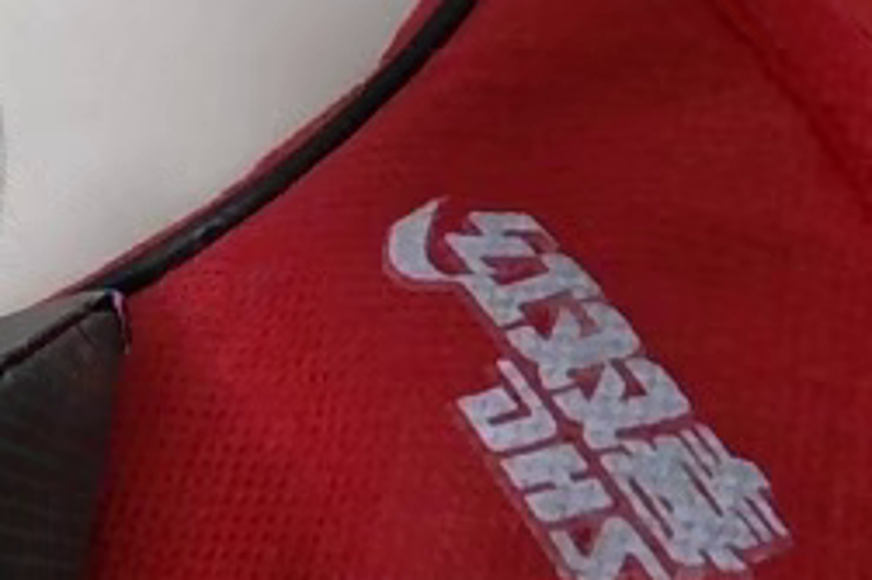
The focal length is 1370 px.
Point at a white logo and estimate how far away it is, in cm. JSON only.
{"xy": [627, 491], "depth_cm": 9.5}
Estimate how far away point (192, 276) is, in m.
0.123
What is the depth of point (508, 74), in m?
0.115
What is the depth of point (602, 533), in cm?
9.3
